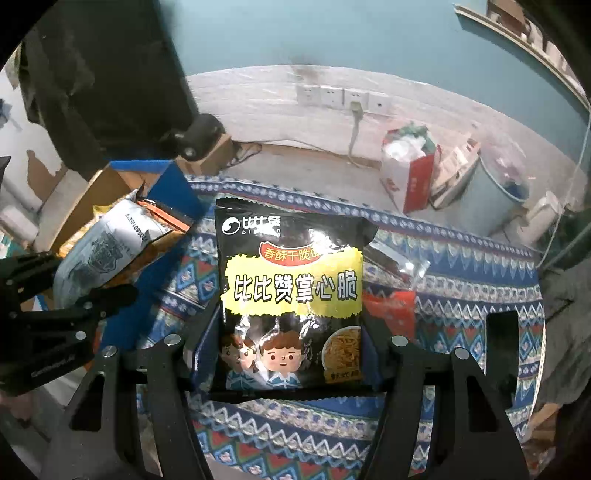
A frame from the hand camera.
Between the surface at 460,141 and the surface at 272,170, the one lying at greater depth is the surface at 272,170.
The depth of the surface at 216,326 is 0.086 m.
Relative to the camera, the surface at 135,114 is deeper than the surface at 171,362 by 0.548 m.
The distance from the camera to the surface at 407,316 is 0.227 m.
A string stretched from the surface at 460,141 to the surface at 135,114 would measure 1.164 m.
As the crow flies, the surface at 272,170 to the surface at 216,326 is 0.906 m.
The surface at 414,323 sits 0.229 m from the camera.
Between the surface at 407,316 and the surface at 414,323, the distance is 0.017 m.
